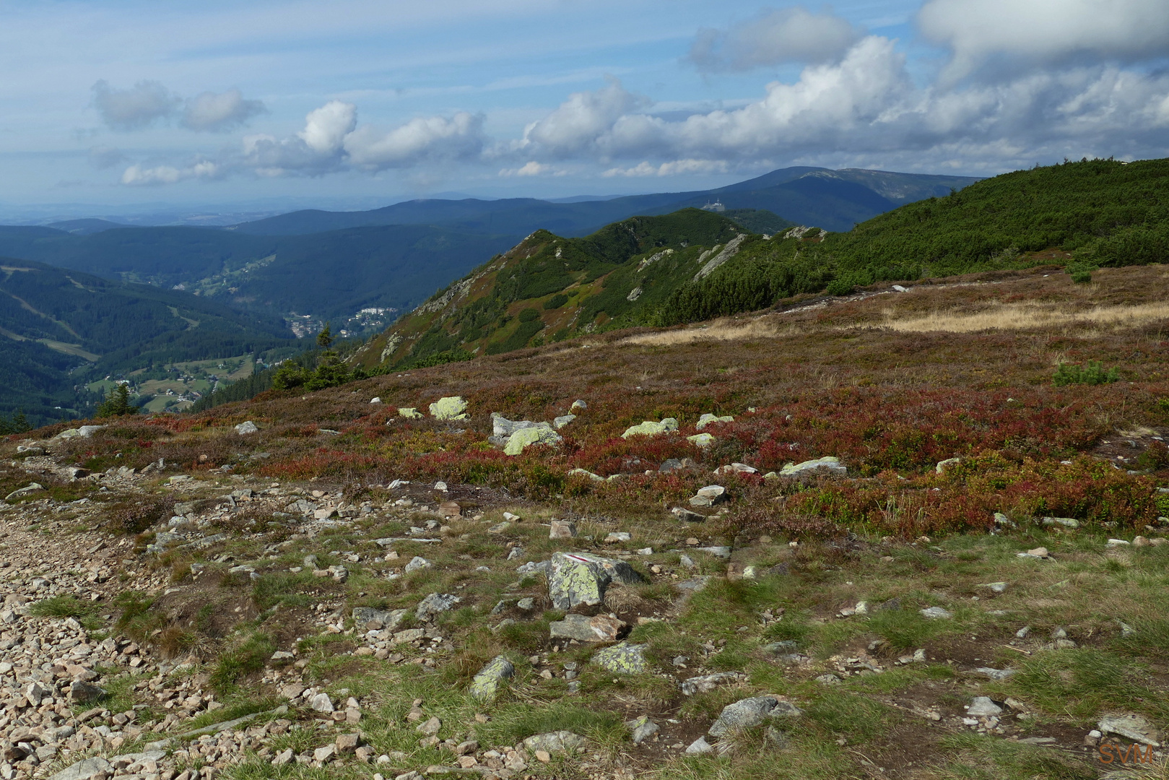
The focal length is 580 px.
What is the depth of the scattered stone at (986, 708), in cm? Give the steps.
Opposite edges: (965, 707), (1001, 708)
Physical span ≈ 30.7 cm
Span in pixels = √((1001 - 965)² + (708 - 707)²) = 36 px
Depth = focal length · physical span / span in pixels = 580 · 30.7 / 36 = 494.6 cm
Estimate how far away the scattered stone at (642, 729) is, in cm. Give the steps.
Opposite edges: (633, 741), (658, 725)
Physical span ≈ 27.9 cm
Span in pixels = √((658 - 633)² + (741 - 725)²) = 30 px
Depth = focal length · physical span / span in pixels = 580 · 27.9 / 30 = 539.4 cm
